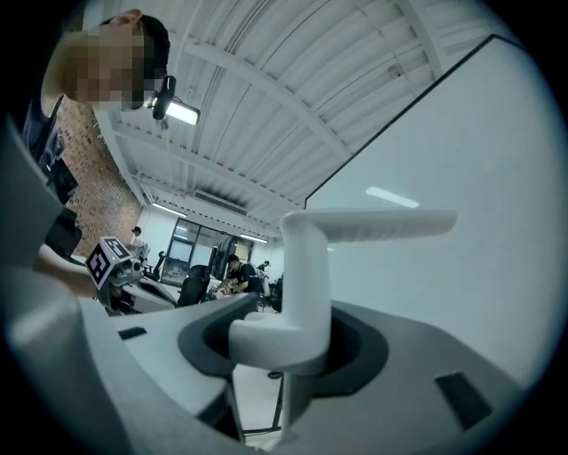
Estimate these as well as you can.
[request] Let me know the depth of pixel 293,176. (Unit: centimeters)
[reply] Looks like 243.4 cm.
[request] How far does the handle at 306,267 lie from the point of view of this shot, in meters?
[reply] Roughly 0.064 m.
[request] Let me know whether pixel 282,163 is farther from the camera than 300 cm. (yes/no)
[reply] No.
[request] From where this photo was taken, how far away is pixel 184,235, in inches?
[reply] Estimated at 154.3 in.
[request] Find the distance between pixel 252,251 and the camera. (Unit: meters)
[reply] Maybe 4.276 m.
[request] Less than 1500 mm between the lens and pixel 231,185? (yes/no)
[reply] No.
